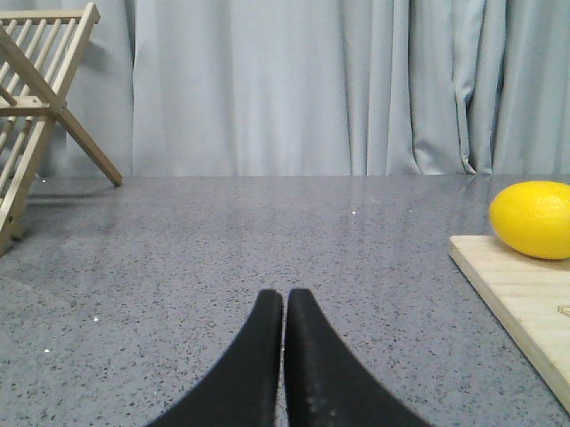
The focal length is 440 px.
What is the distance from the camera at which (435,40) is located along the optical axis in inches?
26.66

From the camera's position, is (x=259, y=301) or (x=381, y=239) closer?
(x=259, y=301)

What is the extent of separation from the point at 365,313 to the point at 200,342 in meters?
0.12

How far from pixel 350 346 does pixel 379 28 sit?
21.19 inches

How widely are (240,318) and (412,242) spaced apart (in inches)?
8.71

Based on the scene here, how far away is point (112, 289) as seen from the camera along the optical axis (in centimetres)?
37.6

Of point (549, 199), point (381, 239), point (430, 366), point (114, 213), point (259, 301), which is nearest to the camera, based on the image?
point (259, 301)

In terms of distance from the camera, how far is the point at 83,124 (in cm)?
74.6

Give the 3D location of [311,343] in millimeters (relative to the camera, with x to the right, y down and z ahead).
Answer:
(5, 28, 83)

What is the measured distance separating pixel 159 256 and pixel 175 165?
1.163 ft

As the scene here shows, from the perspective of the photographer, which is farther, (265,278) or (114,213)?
(114,213)

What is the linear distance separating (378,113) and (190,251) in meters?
0.42

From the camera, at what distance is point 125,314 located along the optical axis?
33.8 centimetres

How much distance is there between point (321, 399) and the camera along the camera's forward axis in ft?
0.22

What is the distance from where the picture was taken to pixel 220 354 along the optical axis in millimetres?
287

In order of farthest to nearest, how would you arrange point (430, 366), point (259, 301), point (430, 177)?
point (430, 177) → point (430, 366) → point (259, 301)

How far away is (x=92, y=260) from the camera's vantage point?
436mm

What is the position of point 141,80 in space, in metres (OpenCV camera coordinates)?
(-0.236, -0.189, 0.722)

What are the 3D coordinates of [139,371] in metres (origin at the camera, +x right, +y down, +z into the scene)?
(-0.090, 0.108, 0.273)

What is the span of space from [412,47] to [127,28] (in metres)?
0.46

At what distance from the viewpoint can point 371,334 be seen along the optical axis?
30.5cm

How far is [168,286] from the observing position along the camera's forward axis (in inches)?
14.93
